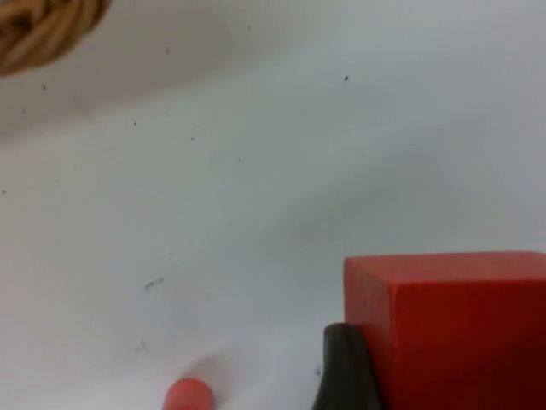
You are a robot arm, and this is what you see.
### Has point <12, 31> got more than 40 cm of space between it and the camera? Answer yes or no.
No

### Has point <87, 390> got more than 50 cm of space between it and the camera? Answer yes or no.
No

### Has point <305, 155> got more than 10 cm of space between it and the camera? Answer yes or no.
Yes

